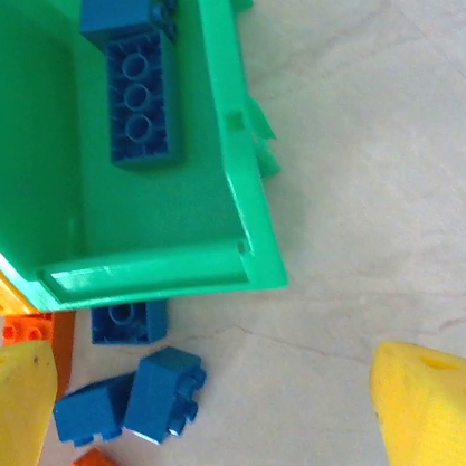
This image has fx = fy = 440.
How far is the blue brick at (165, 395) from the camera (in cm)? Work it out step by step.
Physical size ≈ 4.1 cm
Edges: (154, 441), (177, 349)
Size in pixels = sqrt((177 - 154)^2 + (441 - 349)^2) = 95 px
Depth = focal length * physical size / size in pixels = 440 * 4.1 / 95 = 19.0 cm
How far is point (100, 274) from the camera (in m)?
0.19
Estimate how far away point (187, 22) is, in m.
0.24
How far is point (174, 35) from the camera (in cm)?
23.4
